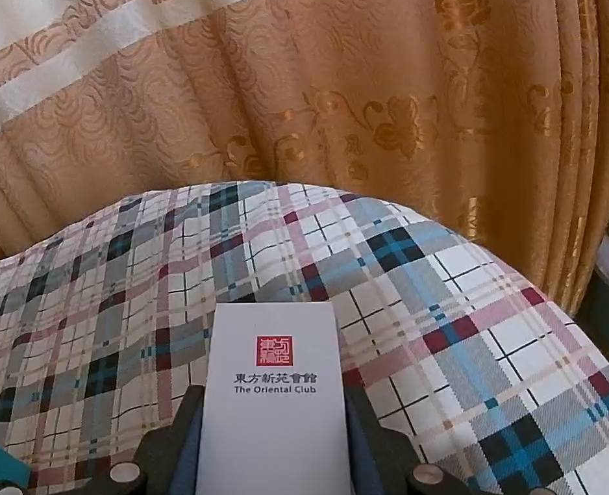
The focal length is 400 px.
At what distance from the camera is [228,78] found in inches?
14.25

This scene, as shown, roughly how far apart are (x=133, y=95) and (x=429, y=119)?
0.333m

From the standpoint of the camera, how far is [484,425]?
0.366 feet

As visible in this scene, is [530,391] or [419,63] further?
[419,63]

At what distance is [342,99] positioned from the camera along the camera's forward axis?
0.447 m

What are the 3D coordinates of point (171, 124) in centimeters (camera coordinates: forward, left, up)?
(31.0, 10.9, 10.5)

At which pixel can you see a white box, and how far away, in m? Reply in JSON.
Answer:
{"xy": [275, 425], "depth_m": 0.099}

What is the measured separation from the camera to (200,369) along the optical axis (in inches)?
6.62

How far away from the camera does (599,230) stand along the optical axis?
1.727ft

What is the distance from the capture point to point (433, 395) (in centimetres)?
12.6

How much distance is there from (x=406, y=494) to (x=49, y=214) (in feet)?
1.347

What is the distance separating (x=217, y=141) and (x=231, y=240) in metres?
0.194

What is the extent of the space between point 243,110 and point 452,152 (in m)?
0.294

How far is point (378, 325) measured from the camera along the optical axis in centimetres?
15.6

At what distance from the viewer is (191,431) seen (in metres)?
0.090

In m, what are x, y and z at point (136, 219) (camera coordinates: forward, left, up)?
(0.282, 0.126, 0.024)

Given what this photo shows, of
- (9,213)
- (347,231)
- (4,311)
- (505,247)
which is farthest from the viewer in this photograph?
(505,247)

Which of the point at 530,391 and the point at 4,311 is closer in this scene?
the point at 530,391
